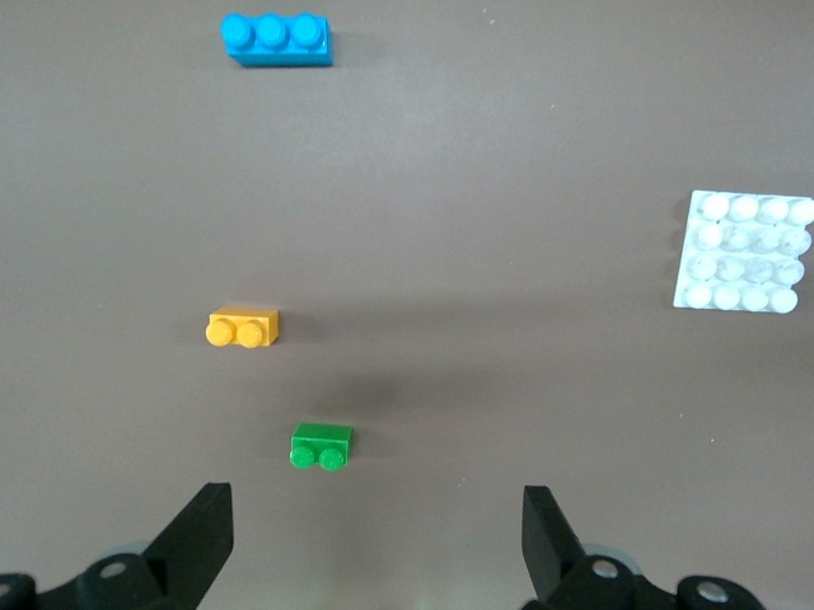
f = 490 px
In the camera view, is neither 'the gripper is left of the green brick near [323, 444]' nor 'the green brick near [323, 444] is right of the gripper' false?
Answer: no
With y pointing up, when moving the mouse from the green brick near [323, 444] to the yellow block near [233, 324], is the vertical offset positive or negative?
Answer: positive
